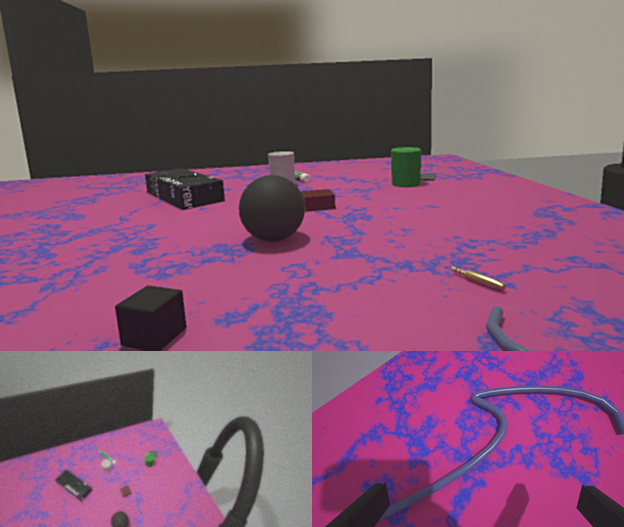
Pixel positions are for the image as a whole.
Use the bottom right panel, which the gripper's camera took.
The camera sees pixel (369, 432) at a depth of 13 cm.
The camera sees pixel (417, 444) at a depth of 13 cm.
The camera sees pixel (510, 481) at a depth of 12 cm.
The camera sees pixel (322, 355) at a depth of 111 cm.
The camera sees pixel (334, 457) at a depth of 13 cm.
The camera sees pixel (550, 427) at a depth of 14 cm.
